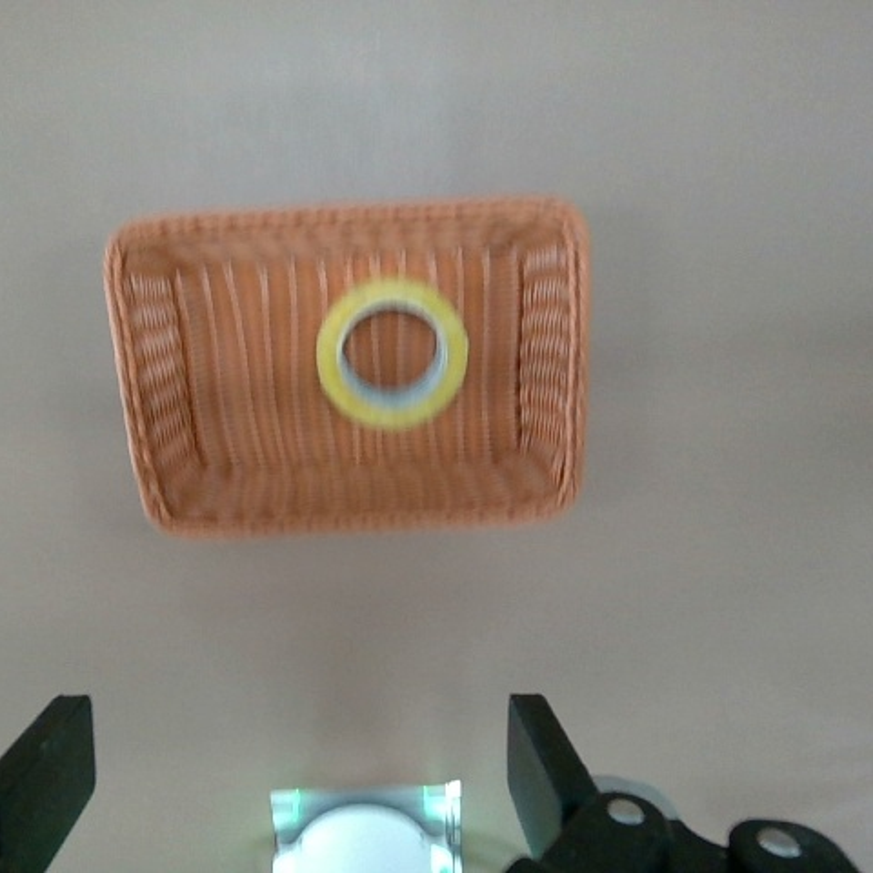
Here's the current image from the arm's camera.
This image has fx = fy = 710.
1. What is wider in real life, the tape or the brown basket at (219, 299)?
brown basket
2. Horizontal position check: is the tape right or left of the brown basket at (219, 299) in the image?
right
